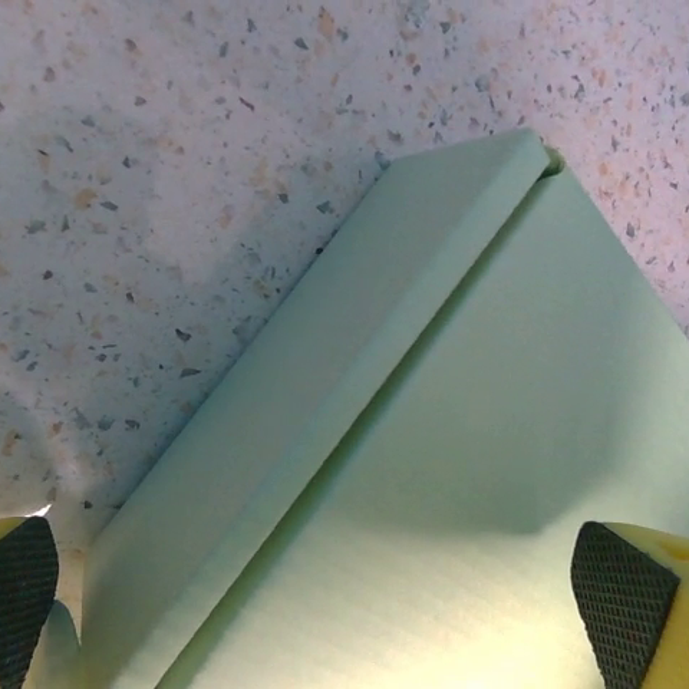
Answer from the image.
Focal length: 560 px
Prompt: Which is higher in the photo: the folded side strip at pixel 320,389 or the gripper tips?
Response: The folded side strip at pixel 320,389

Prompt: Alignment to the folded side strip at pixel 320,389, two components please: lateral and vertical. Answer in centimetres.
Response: Right 0.1cm, up 3.1cm

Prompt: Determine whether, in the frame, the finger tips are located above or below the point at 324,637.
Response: Above

